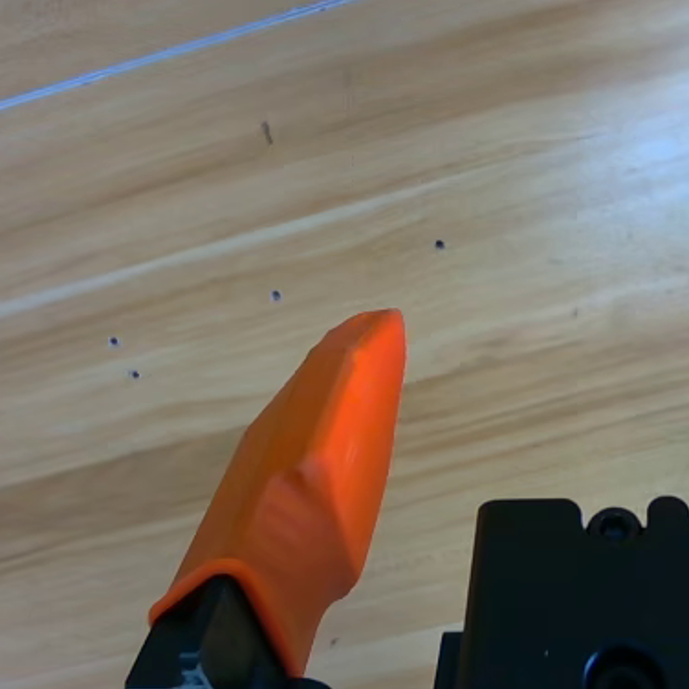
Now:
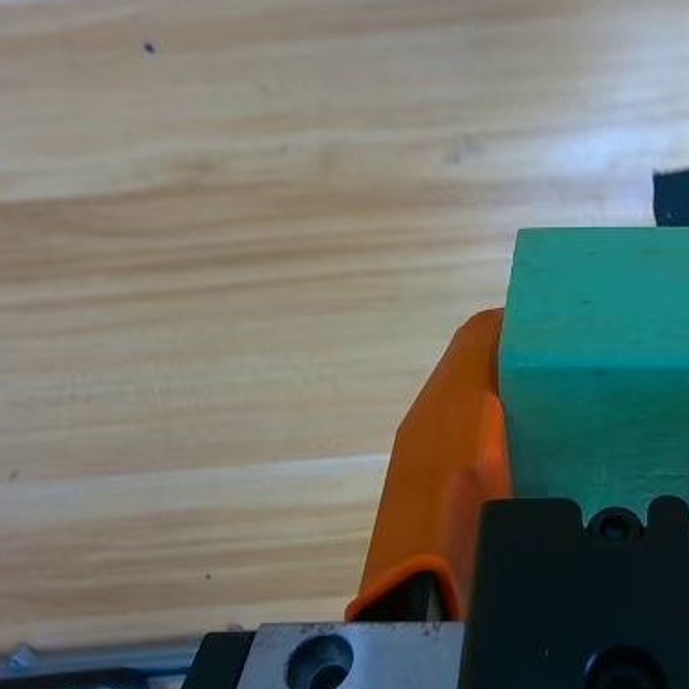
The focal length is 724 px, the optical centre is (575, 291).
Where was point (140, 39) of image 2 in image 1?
[431, 238]
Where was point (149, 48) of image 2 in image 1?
[440, 245]
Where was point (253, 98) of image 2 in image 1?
[544, 270]
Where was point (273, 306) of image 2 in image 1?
[571, 457]
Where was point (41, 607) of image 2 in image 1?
out of view
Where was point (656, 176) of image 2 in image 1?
out of view
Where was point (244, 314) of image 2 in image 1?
[543, 468]
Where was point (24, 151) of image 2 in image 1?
hidden
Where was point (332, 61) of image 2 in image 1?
[621, 222]
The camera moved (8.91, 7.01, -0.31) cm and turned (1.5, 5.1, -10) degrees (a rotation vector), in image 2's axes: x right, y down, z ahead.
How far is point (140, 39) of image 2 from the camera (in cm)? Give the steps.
Same point in image 1: (431, 238)
Lens distortion: small
With the camera's turn undone = (431, 238) rotated by (-1.5, -5.1, 10) degrees = (373, 226)
Shift in x = 373 - 140 = 233 px
Pixels from centre = 373 - 575 = -202 px
Depth = (focal length * move right - pixels from centre * move ahead) / shift = (724 * 8.91 - (-202) * (-0.31)) / 233 = (6450.84 - 62.62) / 233 = 6388.22 / 233 = 27.4 cm
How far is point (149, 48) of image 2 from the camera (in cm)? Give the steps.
Same point in image 1: (440, 245)
Lens distortion: small
With the camera's turn undone = (440, 245) rotated by (-1.5, -5.1, 10) degrees = (381, 234)
Shift in x = 381 - 149 = 232 px
Pixels from centre = 381 - 575 = -194 px
Depth = (focal length * move right - pixels from centre * move ahead) / shift = (724 * 8.91 - (-194) * (-0.31)) / 232 = (6450.84 - 60.14) / 232 = 6390.7 / 232 = 27.5 cm
